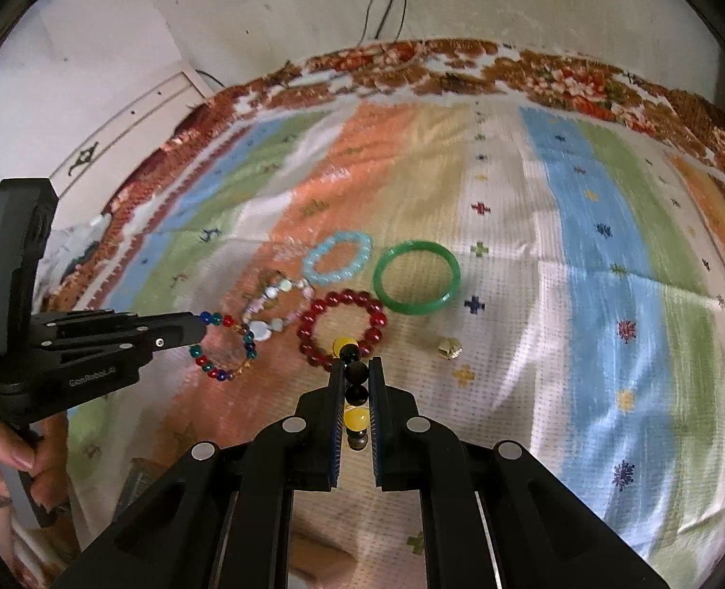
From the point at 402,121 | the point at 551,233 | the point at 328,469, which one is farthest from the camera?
the point at 402,121

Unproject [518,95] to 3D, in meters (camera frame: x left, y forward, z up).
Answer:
(-0.326, 0.445, 0.417)

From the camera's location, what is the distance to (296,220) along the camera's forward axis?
0.330 metres

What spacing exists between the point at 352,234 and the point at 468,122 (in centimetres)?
30.2

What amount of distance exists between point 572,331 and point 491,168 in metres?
0.222

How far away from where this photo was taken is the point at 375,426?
78 millimetres

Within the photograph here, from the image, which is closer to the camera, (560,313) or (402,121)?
(560,313)

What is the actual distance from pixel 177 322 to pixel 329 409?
128 millimetres

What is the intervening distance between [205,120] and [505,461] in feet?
3.539

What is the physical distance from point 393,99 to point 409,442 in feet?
2.045

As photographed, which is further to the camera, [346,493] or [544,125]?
[544,125]

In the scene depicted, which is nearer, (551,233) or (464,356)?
(464,356)

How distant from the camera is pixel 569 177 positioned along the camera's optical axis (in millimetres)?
276

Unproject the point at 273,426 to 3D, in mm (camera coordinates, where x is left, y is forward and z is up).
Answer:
(25, 74, -37)

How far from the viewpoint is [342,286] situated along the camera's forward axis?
0.256m

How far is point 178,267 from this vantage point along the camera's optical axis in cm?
33.0

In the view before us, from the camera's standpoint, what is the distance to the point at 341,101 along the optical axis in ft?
1.852

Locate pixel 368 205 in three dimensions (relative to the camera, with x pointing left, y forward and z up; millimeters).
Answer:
(-6, 314, 98)

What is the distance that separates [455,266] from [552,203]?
0.480ft

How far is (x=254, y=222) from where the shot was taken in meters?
0.347

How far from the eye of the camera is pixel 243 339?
24.2 cm

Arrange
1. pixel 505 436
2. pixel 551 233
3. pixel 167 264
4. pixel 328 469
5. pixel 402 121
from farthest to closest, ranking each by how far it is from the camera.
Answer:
pixel 402 121
pixel 167 264
pixel 551 233
pixel 505 436
pixel 328 469

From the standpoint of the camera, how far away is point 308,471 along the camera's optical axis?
62mm
